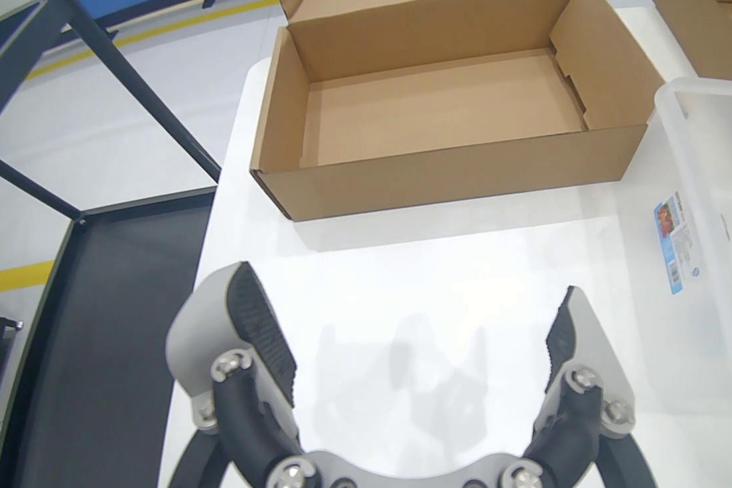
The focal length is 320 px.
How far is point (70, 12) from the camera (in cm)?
29.0
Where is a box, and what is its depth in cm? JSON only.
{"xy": [442, 61], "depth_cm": 35.9}
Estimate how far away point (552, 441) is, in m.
0.07
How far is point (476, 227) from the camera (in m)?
0.27
